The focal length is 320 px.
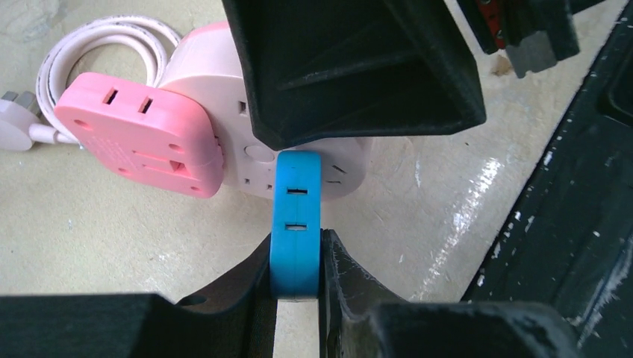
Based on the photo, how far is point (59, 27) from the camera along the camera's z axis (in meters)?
0.239

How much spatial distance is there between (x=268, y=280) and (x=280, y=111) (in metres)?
0.054

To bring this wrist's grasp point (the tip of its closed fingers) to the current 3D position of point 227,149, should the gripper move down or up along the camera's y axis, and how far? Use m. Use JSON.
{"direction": "up", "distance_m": 0.038}

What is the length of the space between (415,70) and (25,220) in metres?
0.266

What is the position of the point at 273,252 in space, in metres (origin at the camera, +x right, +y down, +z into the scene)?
(-0.016, 0.023, 0.105)

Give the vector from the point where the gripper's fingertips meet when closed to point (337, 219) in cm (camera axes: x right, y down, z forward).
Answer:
(1.8, 0.0, 5.7)

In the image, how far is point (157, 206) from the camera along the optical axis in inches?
8.33

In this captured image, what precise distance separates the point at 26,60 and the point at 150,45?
9.4 cm

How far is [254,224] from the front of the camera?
0.207 m

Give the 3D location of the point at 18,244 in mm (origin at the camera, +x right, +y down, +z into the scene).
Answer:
(-202, 42, 211)

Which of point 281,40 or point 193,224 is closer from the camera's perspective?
point 281,40

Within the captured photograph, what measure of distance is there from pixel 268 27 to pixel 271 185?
85mm

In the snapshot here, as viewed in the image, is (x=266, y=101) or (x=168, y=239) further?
(x=168, y=239)

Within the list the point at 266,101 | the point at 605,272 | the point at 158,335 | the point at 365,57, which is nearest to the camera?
the point at 158,335

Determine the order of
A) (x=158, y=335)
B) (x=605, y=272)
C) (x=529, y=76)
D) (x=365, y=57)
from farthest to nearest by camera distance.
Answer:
(x=529, y=76) → (x=605, y=272) → (x=365, y=57) → (x=158, y=335)

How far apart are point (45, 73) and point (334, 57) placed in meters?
0.254

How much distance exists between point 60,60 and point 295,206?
0.237 m

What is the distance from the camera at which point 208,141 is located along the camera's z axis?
0.407 feet

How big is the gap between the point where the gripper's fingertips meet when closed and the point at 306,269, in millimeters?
44

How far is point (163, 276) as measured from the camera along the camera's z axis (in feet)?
0.667

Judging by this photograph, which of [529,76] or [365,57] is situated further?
[529,76]

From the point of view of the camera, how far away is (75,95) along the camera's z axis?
0.110 m

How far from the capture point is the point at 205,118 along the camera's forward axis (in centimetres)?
12.0

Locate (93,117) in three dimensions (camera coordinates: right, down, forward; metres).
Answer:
(-0.080, -0.023, 0.111)

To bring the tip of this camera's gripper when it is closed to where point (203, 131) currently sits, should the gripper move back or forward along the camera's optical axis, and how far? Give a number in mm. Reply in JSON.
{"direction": "back", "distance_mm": 29}

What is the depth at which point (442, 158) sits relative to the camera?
0.209m

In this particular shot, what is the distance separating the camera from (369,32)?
7.1 centimetres
